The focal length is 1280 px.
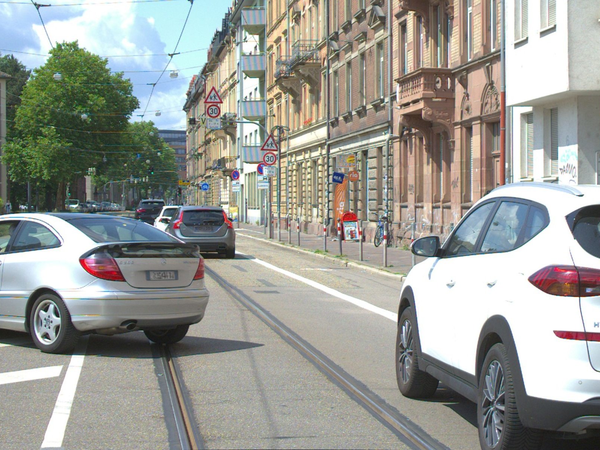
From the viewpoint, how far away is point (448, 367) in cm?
883

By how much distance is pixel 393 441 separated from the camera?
325 inches

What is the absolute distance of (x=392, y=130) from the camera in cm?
4332

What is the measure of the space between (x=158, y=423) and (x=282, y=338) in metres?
5.59

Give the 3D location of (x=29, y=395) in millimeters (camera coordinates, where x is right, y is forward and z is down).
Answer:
(-2136, 10104, 1330)

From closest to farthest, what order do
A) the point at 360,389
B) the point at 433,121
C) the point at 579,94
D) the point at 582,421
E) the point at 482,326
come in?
the point at 582,421, the point at 482,326, the point at 360,389, the point at 579,94, the point at 433,121

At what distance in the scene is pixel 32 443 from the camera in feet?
26.7

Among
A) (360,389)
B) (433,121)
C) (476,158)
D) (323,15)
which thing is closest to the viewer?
(360,389)

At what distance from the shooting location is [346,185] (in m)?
53.6

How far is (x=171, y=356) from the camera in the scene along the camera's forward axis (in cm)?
1297

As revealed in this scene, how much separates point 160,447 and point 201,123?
151 ft

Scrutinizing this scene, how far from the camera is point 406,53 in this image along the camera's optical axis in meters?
40.9

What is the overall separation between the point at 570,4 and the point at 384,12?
66.8 feet

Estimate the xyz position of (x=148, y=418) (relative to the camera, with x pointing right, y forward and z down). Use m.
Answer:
(-1.08, 9.12, 1.37)

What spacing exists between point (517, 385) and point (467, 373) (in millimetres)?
1246

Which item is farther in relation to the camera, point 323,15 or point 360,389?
point 323,15

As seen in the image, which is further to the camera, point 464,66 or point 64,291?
point 464,66

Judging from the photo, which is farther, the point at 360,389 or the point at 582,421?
the point at 360,389

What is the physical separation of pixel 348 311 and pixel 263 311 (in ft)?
3.92

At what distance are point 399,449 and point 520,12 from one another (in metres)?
19.8

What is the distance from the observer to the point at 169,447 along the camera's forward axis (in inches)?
316

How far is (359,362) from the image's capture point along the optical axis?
12.3 meters

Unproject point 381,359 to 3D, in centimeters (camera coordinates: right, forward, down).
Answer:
(80, 1266, 131)
